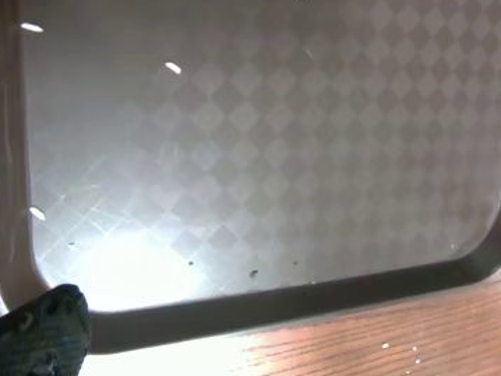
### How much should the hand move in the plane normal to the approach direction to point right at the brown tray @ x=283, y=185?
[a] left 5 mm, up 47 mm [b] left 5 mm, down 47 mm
[b]

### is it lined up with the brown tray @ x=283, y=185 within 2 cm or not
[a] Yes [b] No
[b]

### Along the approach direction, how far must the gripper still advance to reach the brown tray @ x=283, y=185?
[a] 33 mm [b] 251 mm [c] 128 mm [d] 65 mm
[c]

